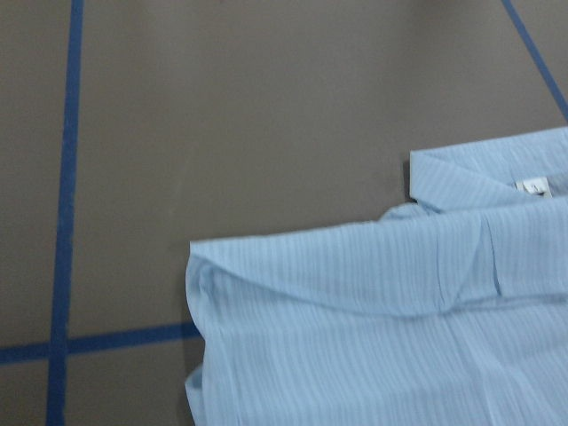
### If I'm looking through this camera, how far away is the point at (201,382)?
8.5 inches

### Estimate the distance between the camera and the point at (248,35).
12.1 inches

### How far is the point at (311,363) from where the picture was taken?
8.8 inches

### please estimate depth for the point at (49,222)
9.3 inches

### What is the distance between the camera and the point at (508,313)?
10.0 inches

